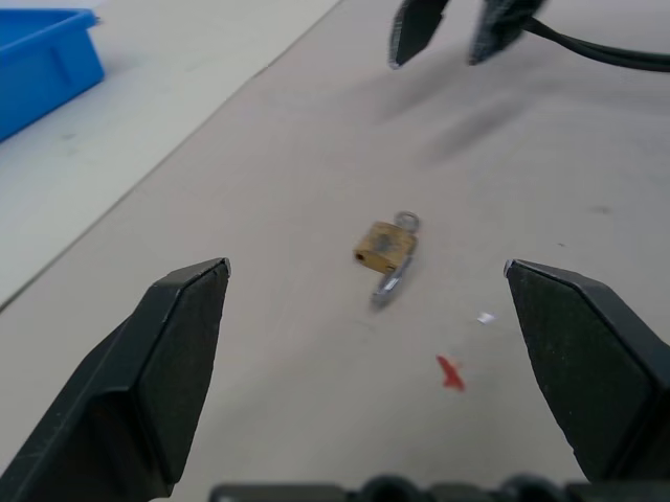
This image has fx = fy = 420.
**what depth is the key seen at x=389, y=281 at
Options: 18.7 centimeters | 9.5 centimeters | 36.8 centimeters**
18.7 centimeters

**what depth is pixel x=648, y=328 at
Options: 6.7 centimeters | 12.1 centimeters**
6.7 centimeters

**what depth is pixel x=264, y=172 at
Options: 26.5 centimeters | 16.8 centimeters**
26.5 centimeters

